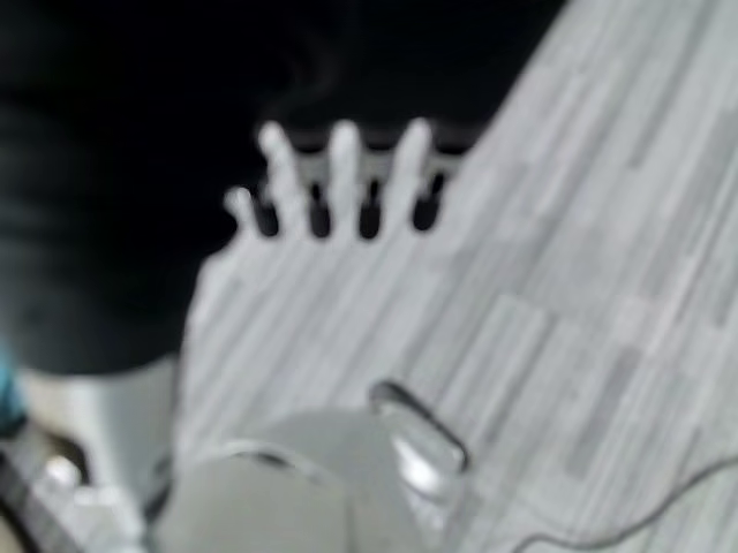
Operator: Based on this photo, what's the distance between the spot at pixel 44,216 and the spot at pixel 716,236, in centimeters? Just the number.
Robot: 75.4
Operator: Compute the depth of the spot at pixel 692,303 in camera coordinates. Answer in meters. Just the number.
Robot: 0.511
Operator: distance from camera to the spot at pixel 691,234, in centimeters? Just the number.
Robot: 53.8
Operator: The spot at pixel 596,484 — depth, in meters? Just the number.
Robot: 0.475
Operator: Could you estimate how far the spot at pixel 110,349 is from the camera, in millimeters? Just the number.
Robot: 125
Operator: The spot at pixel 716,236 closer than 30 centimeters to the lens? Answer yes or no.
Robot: no
